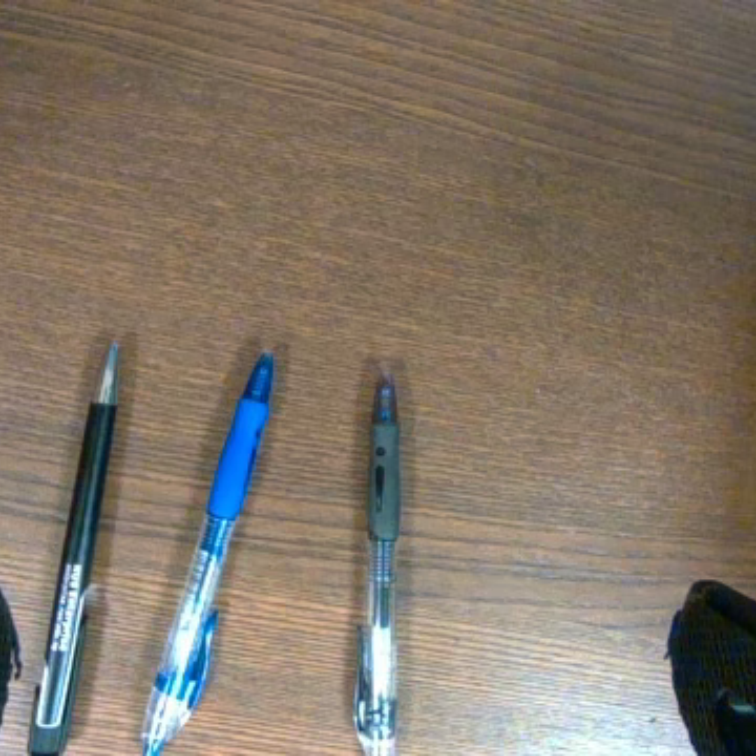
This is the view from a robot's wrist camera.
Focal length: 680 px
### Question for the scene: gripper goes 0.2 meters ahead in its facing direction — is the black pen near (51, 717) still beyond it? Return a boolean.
false

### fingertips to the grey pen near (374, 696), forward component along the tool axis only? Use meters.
0.091 meters

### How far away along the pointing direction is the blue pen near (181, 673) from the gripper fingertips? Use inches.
3.5 inches

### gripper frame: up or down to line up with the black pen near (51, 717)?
down

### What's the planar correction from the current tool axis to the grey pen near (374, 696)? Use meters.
right: 0.007 meters, down: 0.128 meters

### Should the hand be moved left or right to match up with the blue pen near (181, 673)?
left

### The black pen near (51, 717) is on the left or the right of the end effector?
left

